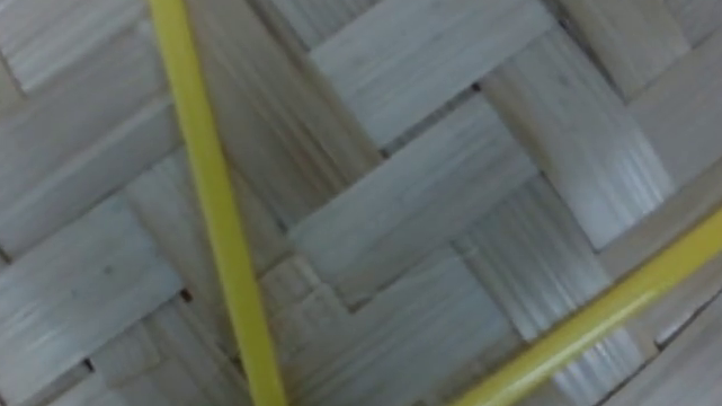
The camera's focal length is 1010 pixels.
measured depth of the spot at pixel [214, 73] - 141 millimeters
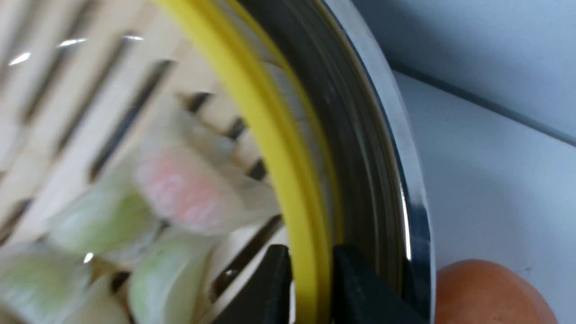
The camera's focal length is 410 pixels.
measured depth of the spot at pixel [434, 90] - 189 millimeters
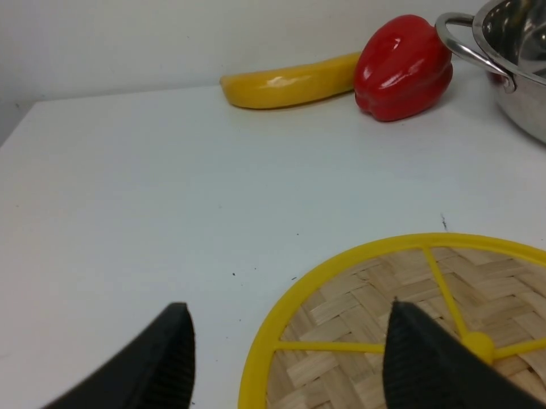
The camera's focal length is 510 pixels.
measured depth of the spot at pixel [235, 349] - 275 millimeters
